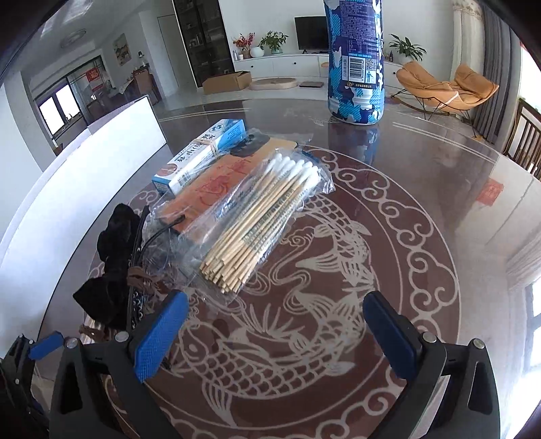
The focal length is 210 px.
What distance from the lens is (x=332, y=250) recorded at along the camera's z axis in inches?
6.17

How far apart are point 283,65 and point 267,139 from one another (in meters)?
2.60

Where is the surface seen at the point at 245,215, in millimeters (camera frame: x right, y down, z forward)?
(-21, -13, 163)

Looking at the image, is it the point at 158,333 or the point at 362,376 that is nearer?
the point at 158,333

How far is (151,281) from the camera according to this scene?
155mm

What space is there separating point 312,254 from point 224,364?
104 mm

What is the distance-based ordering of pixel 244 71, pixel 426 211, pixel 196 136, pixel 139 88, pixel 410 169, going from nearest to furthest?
pixel 426 211 → pixel 410 169 → pixel 196 136 → pixel 244 71 → pixel 139 88

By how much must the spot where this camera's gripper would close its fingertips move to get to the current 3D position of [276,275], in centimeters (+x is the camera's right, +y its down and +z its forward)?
(0.2, -0.5, 2.2)

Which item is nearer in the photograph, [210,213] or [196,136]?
[210,213]

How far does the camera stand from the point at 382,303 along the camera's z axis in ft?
0.29

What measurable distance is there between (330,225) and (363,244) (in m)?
0.03

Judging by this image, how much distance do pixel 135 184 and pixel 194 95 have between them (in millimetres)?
3204

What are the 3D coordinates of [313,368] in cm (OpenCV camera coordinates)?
(2.6, 8.5, 10.9)

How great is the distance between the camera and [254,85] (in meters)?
2.07

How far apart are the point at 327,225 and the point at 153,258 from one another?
163 millimetres

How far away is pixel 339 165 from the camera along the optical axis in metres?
0.22

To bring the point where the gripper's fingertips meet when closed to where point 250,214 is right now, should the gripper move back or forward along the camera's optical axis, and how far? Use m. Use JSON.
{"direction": "forward", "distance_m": 0.033}

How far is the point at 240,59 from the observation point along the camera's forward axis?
6.734 feet

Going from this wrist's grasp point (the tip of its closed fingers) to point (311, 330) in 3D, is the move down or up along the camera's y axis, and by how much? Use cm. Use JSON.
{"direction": "down", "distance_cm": 2.7}

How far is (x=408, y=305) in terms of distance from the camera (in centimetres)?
11.9

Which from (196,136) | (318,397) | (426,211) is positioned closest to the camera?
(318,397)

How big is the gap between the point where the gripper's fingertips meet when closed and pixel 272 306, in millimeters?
17

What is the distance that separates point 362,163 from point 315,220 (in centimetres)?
10.4

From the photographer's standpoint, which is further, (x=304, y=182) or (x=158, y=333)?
(x=304, y=182)

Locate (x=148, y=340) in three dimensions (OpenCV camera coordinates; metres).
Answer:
(-0.050, 0.043, 0.065)

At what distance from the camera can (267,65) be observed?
2.02 meters

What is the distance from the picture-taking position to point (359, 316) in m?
0.12
